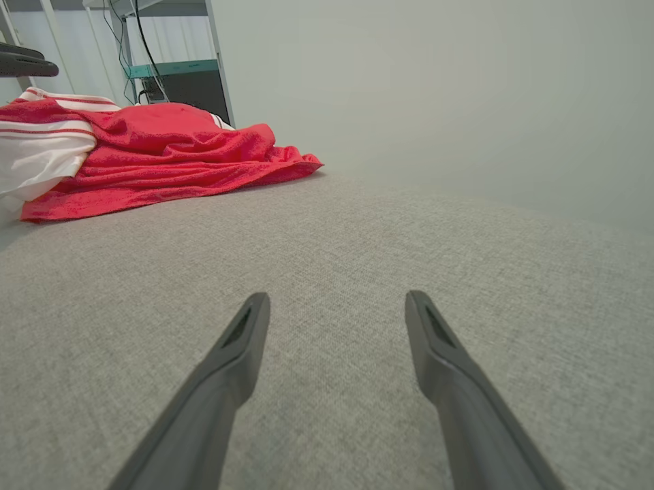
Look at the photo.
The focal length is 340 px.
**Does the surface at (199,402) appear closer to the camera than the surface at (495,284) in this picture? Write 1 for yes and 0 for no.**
1

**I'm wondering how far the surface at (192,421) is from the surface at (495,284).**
5.3 inches.

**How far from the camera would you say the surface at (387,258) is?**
6.9 inches.

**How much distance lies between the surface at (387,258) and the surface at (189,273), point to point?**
4.1 inches.

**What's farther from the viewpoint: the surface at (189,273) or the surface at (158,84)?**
The surface at (158,84).

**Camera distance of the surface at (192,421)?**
2.5 inches.

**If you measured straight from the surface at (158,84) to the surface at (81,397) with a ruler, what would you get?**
48.3 inches.

